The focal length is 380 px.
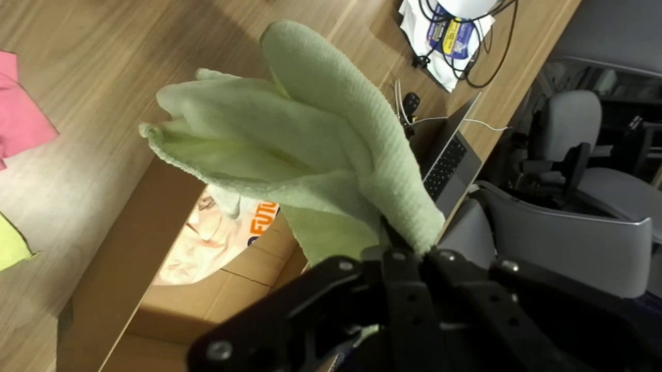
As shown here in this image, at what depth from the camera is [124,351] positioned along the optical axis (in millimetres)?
660

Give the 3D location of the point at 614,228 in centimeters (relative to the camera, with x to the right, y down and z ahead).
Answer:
(97.3, 13.8, 130.7)

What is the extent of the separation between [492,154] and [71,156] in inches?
87.72

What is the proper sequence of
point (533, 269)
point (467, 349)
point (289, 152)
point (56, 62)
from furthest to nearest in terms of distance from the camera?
point (56, 62)
point (289, 152)
point (533, 269)
point (467, 349)

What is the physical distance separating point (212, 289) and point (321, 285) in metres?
0.74

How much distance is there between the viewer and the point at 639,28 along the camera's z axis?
1.21 metres

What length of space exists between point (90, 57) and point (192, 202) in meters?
0.31

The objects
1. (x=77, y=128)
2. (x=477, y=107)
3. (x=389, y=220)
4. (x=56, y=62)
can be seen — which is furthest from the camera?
(x=477, y=107)

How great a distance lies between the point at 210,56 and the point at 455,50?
612 mm

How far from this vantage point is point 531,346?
78 mm

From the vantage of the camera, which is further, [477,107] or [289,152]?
[477,107]

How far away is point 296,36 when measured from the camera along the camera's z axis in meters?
0.17

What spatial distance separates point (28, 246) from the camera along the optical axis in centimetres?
58.1

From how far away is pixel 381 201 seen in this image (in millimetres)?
150

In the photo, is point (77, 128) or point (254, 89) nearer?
point (254, 89)

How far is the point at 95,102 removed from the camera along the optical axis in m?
0.58

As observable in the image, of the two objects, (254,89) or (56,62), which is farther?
(56,62)

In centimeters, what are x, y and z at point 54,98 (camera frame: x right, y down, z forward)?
(-40.4, -13.0, 55.2)

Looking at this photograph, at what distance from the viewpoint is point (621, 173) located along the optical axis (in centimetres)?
194.1

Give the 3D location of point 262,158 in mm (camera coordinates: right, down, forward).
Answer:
(-36, -15, 198)

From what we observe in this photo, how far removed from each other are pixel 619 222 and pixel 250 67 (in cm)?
130.7

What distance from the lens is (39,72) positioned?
0.54m

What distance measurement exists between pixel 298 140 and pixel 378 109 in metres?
0.04
